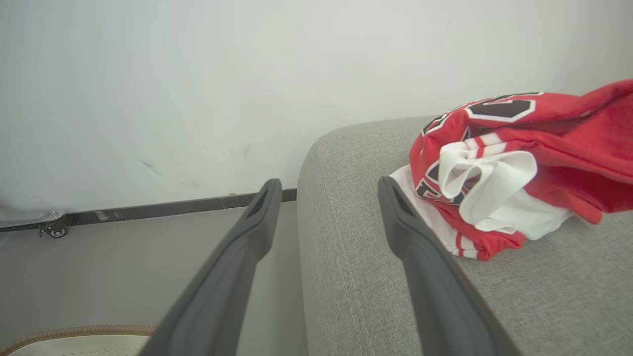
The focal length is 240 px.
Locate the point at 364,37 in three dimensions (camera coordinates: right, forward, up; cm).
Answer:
(10.9, 57.2, 37.7)

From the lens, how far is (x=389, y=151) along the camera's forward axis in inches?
13.08

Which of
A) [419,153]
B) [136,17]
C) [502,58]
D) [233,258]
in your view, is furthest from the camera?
[502,58]

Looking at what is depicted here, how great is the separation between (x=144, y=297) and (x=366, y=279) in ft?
2.04

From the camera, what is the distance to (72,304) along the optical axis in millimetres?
572

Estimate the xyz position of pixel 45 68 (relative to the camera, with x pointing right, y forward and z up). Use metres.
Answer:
(-0.631, 0.530, 0.299)

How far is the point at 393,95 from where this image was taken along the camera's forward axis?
2.192 feet

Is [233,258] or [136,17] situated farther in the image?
[136,17]

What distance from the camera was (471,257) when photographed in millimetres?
192

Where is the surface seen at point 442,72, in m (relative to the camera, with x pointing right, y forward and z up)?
(0.330, 0.641, 0.330)

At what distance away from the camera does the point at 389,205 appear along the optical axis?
97 mm

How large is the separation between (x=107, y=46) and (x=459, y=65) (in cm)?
84.3

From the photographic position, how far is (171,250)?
700mm

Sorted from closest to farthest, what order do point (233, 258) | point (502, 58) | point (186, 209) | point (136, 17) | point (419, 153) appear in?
point (233, 258), point (419, 153), point (136, 17), point (502, 58), point (186, 209)

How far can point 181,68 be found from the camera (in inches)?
22.42

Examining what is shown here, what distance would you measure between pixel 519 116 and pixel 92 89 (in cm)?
81.8

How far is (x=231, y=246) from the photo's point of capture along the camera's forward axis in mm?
80

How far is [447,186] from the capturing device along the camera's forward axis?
163mm

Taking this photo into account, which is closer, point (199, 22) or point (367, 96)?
point (199, 22)

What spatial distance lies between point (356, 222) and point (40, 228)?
3.382 feet

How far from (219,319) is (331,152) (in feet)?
1.11

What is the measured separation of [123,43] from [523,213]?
76.3 cm
